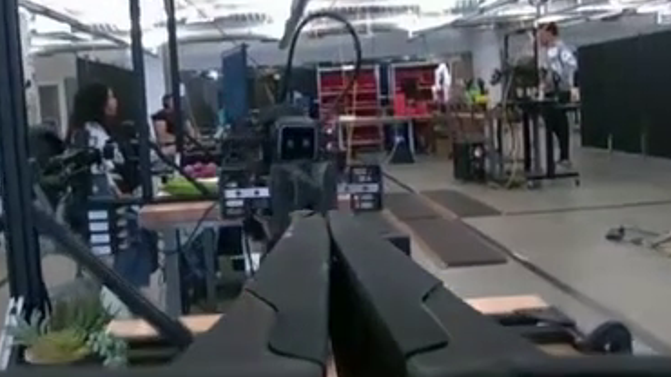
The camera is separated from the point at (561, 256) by 3.99 m.
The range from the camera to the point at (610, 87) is 6.00 m.
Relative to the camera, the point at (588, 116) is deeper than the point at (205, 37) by 1.17 m.
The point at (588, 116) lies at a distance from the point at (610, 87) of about 0.36 m.
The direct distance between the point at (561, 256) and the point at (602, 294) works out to 0.68 m.
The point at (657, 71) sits 5.55 m from the camera.
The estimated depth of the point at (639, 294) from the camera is 3.33 m.
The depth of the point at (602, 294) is 3.32 m.
